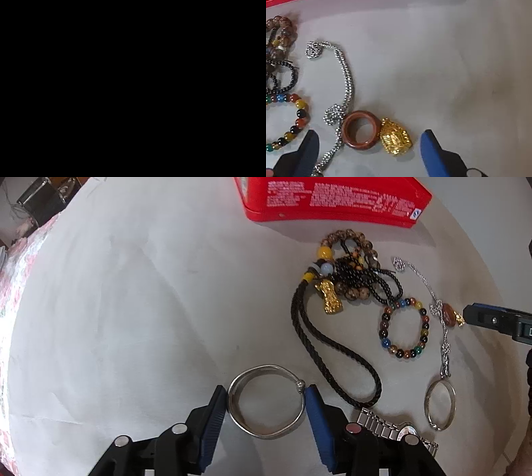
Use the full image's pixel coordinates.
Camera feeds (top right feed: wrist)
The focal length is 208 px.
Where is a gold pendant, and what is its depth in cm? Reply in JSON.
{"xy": [395, 139], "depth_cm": 13.8}
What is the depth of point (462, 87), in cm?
14.3
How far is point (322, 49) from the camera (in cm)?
18.3
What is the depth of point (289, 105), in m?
0.175
